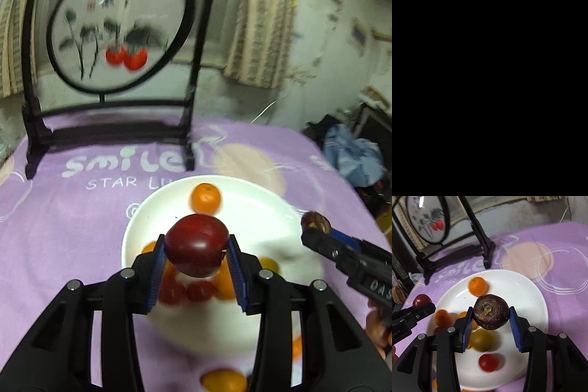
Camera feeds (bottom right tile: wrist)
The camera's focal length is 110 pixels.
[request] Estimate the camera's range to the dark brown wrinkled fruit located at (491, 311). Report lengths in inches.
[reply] About 4.1 inches.
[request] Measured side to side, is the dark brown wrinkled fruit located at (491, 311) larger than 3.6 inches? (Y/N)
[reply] N
